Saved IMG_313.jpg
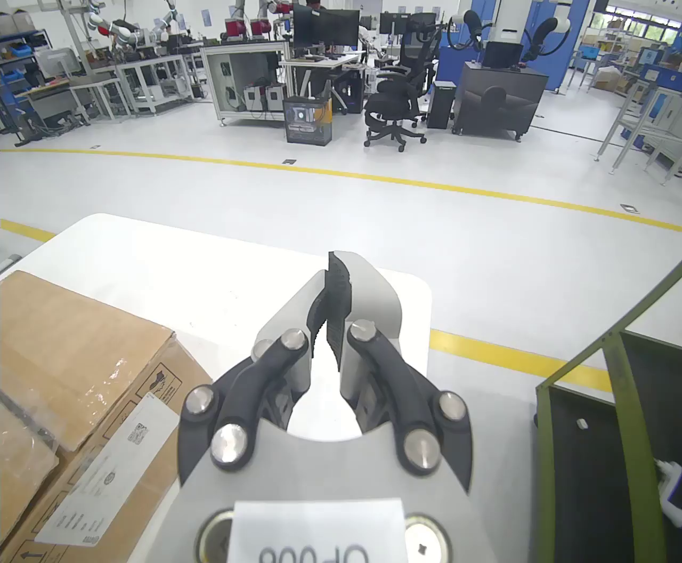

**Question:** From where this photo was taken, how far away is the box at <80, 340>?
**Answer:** The depth is 0.25 meters.

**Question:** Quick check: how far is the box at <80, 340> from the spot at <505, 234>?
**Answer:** My estimate is 1.98 meters.

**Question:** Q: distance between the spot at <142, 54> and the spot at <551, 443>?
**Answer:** They're about 6.13 meters apart.

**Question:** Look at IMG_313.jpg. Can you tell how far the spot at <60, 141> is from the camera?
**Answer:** About 3.36 meters.

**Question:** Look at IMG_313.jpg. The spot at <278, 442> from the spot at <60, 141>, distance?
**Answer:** Estimated: 5.44 meters.

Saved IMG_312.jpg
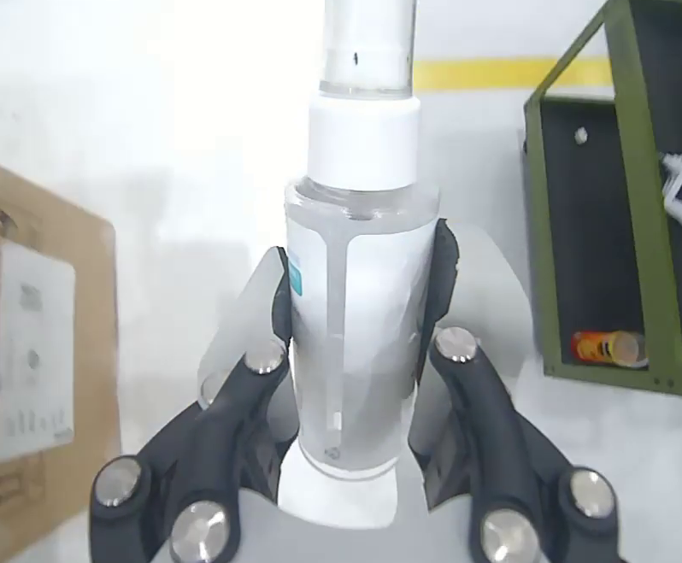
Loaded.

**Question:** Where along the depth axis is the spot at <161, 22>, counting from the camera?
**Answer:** Close to 0.43 meters.

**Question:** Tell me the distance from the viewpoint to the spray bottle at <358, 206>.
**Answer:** Depth: 0.09 meters.

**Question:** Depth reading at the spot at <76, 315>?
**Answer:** The depth is 0.33 meters.

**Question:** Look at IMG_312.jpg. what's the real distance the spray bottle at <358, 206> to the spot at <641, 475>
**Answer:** About 1.22 meters apart.

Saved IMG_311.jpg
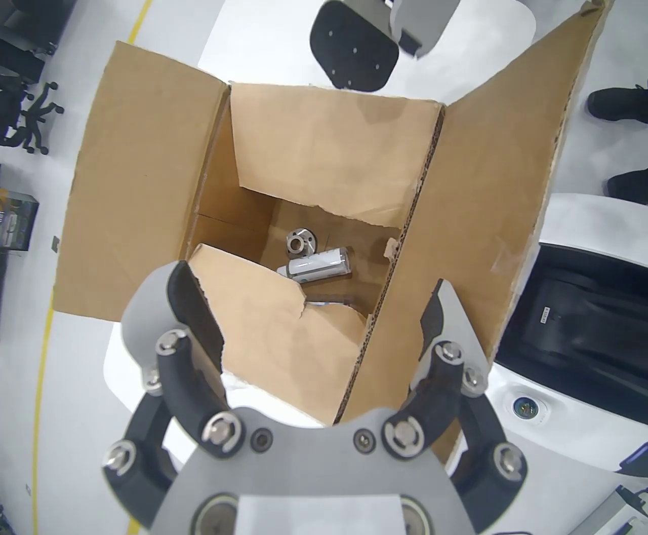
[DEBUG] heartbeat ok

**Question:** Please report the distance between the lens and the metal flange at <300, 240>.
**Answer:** Roughly 0.39 meters.

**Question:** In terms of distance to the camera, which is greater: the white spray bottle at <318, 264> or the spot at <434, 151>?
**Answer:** The white spray bottle at <318, 264> is the farther one.

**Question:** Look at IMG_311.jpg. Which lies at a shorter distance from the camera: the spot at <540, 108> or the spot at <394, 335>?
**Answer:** Pretty sure it's the spot at <540, 108>.

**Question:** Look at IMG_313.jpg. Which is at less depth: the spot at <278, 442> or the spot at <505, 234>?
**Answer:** The spot at <278, 442>, it seems.

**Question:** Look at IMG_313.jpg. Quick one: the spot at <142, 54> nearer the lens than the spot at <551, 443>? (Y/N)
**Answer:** N

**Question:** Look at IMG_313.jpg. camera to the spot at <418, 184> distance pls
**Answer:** Somewhere near 2.13 meters.

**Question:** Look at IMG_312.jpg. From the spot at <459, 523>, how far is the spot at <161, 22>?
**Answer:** About 0.53 meters.

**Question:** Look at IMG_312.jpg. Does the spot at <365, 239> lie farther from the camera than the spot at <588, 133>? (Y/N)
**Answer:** N

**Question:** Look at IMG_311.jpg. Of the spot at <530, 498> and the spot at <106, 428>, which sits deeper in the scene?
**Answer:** It's the spot at <106, 428>.

